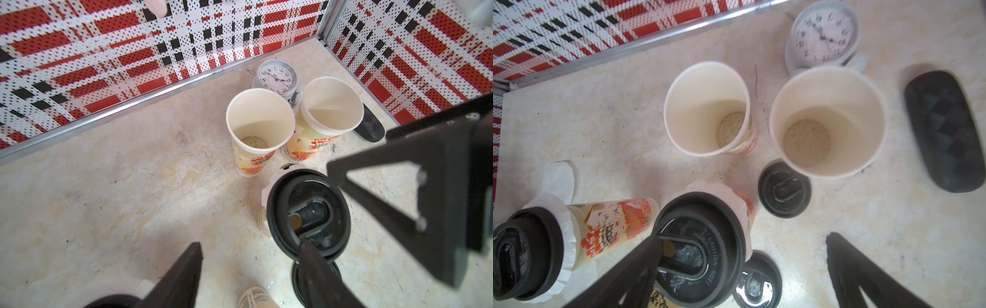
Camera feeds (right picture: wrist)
### hand lined up w/ the wavy paper frill @ (721, 192) to within 44 millimeters? (Y/N)
Y

### As viewed from the wrist camera, by how much is the black faceted case @ (944, 130) above or below the gripper's line? Tell me briefly.
Estimate: 7 millimeters up.

### In order to align with the black faceted case @ (944, 130), should the arm translate left or right? Tell me briefly.
The black faceted case @ (944, 130)? right.

